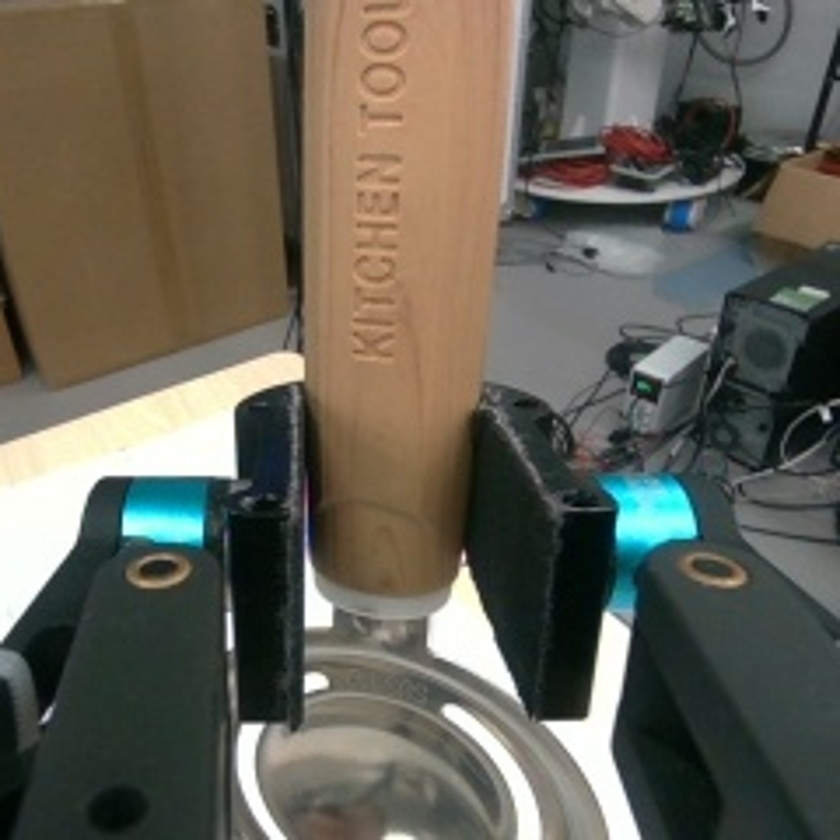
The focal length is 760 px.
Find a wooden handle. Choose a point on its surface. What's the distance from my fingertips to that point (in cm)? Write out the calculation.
Where the fingertips would meet: at (367, 463), depth: about 11.2 cm
Wooden handle: at (407, 57), depth: about 8.2 cm
Ahead = object depth - fingertip depth = 8.2 - 11.2 = -3.0 cm
Right of the fingertips: about 0.2 cm
Down from the fingertips: about -4.6 cm
Total distance = sqrt(ahead^2 + right^2 + down^2) = sqrt((-3.0)^2 + 0.2^2 + (-4.6)^2) = 5.5 cm
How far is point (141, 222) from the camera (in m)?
1.943
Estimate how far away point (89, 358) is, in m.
2.050
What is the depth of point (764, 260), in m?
2.378
